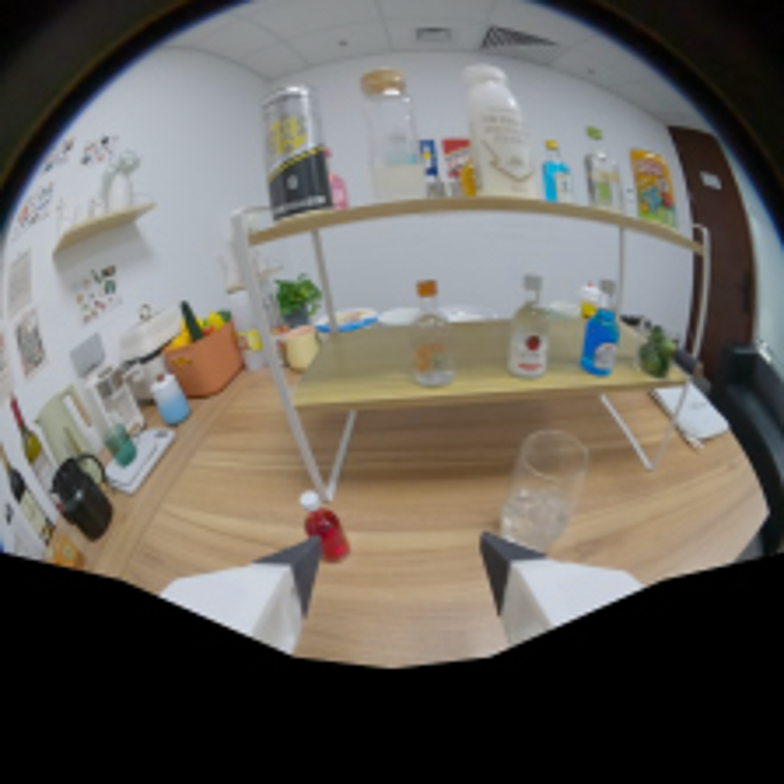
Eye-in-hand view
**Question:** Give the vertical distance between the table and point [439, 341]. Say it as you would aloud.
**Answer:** twenty-one centimetres

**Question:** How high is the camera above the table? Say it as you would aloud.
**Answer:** thirty-one centimetres

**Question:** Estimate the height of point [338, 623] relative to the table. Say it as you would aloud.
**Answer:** zero centimetres

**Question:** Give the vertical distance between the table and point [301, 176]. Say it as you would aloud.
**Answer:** thirty-seven centimetres

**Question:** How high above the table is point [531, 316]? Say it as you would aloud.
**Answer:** twenty-two centimetres

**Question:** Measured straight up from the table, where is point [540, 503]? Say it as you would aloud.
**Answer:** ten centimetres

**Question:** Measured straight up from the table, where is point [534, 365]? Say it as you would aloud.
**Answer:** seventeen centimetres

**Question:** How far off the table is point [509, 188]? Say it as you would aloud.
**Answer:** thirty-four centimetres

